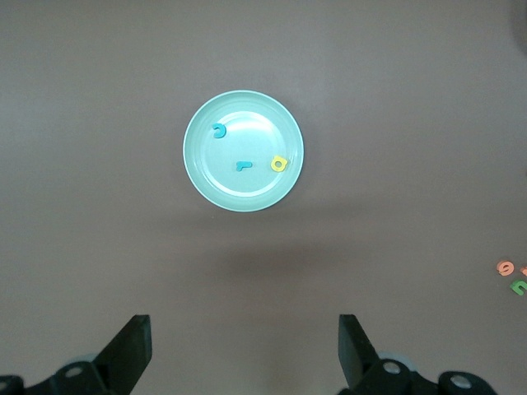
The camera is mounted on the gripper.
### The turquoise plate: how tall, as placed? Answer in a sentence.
It stands 2.0 cm high.

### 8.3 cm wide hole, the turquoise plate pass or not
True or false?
False

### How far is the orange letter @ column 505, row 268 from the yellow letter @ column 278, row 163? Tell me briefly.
Close to 44.8 cm.

